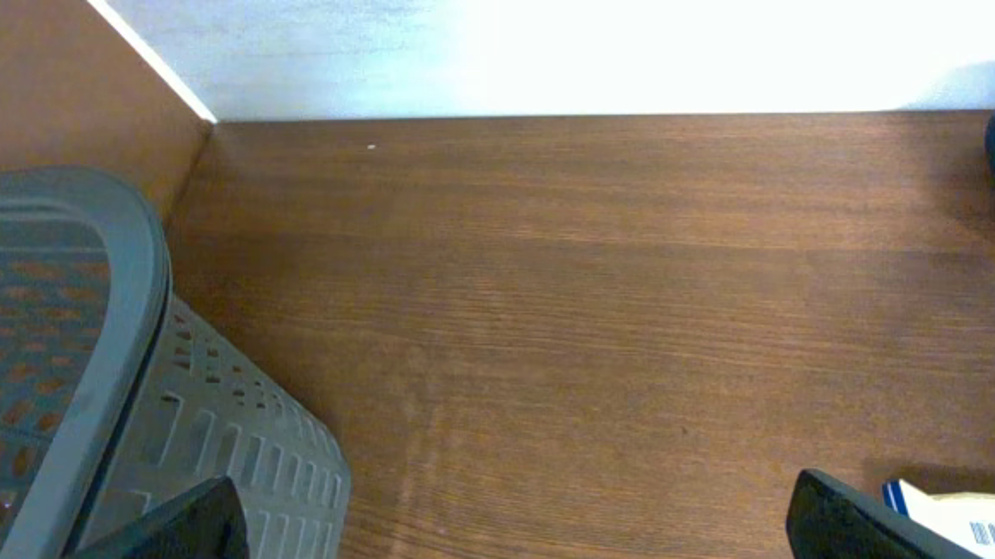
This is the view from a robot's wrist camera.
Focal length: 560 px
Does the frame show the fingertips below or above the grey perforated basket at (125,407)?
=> Below.
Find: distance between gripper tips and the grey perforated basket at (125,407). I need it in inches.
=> 5.8 inches.
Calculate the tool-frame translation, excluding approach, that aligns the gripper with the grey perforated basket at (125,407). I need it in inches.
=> 4.9 inches left; 1.3 inches down.
